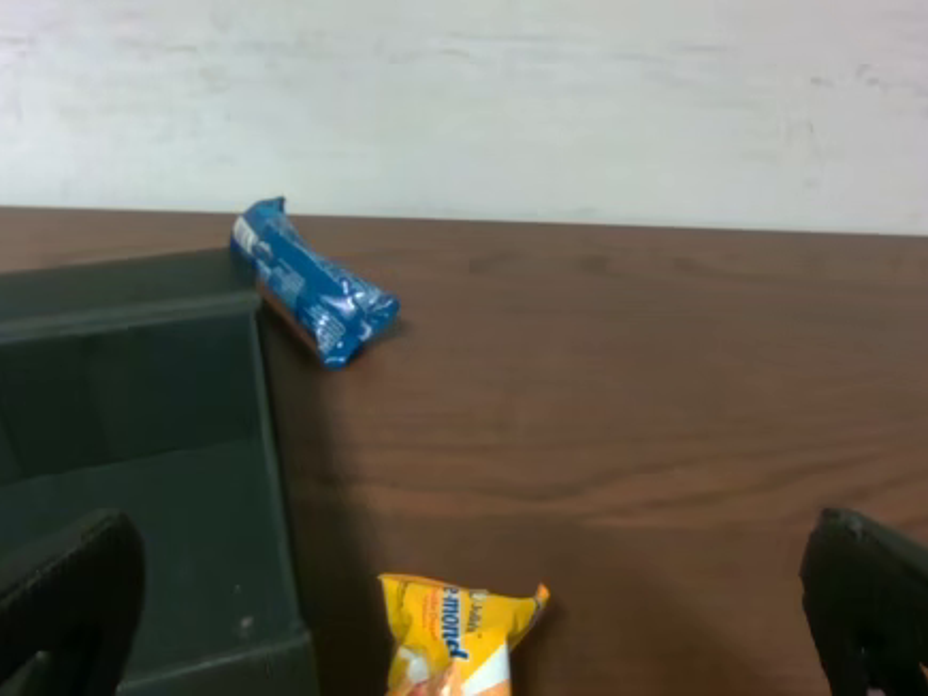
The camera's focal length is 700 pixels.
Is the blue snack packet less than 680 millimeters away from the gripper tips or not? Yes or no?
Yes

